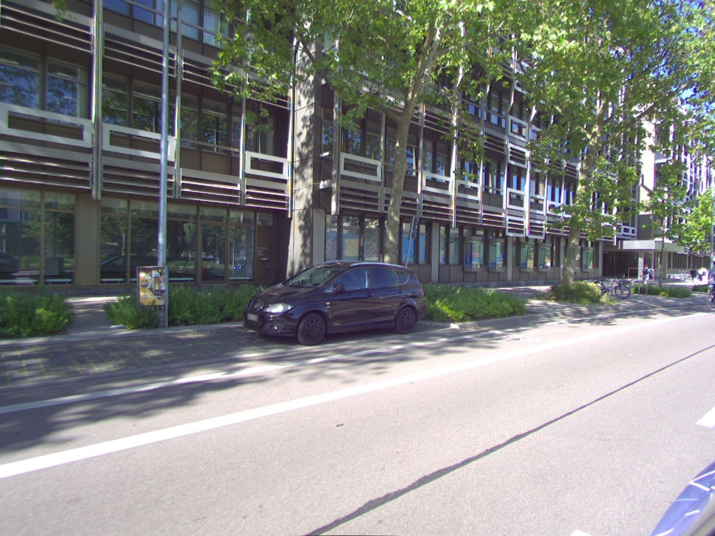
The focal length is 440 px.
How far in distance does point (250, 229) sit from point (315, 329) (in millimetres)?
13667

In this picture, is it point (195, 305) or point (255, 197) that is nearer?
point (195, 305)

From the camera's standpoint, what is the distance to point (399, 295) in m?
9.89

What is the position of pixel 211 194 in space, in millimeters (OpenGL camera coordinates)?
(-5691, 2776, -17164)

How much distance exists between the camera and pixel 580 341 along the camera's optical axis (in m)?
9.38

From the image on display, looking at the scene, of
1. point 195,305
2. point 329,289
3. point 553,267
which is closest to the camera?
point 329,289

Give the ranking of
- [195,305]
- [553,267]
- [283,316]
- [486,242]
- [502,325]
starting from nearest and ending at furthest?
[283,316] < [195,305] < [502,325] < [486,242] < [553,267]

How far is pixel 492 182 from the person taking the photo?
89.6 feet

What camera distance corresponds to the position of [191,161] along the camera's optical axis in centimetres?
1662

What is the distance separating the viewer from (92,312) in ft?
34.9

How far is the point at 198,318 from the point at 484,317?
25.5 feet

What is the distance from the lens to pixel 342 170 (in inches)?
670

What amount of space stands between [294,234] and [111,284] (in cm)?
701

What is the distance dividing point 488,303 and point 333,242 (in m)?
7.85

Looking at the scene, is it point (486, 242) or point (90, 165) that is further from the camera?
point (486, 242)

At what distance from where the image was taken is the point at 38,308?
7797 millimetres

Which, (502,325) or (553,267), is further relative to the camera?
(553,267)

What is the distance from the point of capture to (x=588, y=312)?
51.2ft

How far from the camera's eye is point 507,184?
82.5 feet

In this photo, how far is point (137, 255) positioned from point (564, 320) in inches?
970

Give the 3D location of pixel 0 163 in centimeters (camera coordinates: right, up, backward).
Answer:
(-1051, 296, -1281)

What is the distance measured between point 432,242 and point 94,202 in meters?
14.8

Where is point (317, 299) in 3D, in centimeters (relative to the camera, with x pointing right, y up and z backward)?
(-76, -59, -849)
